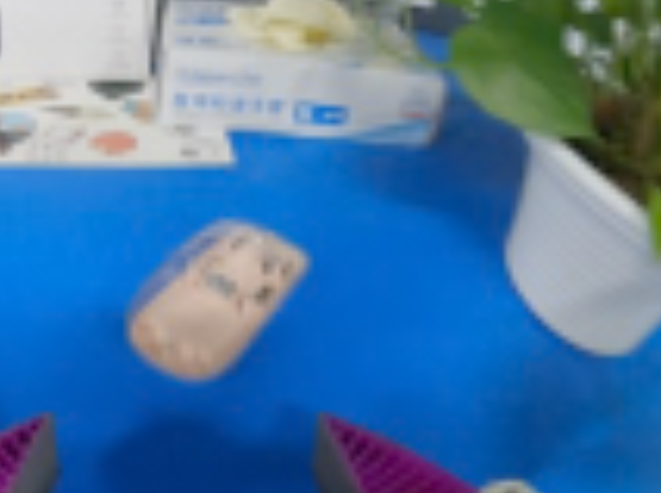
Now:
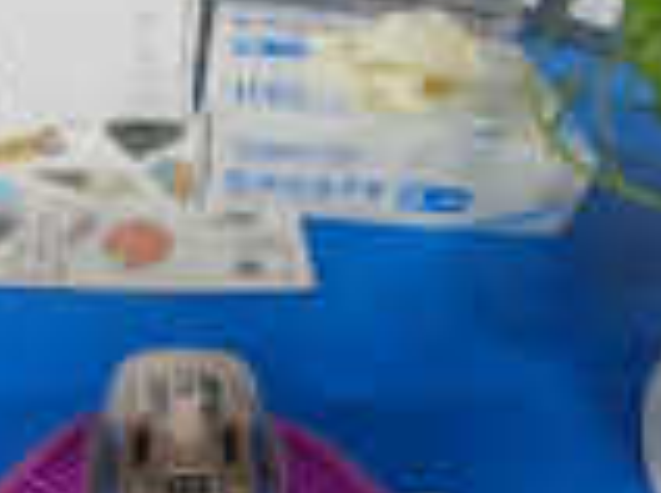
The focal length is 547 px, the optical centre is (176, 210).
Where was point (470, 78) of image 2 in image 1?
[343, 33]
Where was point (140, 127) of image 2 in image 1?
[113, 84]
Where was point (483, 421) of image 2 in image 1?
[361, 238]
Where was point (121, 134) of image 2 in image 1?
[99, 87]
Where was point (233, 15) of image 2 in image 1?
[179, 5]
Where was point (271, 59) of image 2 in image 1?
[203, 26]
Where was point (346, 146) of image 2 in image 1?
[252, 72]
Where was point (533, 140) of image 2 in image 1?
[385, 66]
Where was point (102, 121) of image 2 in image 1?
[86, 79]
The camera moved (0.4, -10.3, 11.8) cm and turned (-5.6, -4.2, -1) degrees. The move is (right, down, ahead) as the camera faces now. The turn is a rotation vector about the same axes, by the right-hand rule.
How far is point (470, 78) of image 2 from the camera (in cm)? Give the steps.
Same point in image 1: (343, 33)
Lens distortion: too large to triangulate
Estimated depth ~ 25.9 cm
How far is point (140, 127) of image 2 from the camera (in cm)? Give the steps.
Same point in image 1: (113, 84)
Lens distortion: small
With the camera's turn undone = (113, 84) rotated by (5.6, 4.2, 1) degrees = (155, 26)
Parallax in y = 26 - 127 = -101 px
Pixels from centre = 26 - 210 = -184 px
Depth = (focal length * move down - pixels from centre * move ahead) / parallax = (547 * (-10.3) - (-184) * 11.8) / (-101) = (-5634.1 - (-2171.2)) / (-101) = -3462.9 / (-101) = 34.3 cm
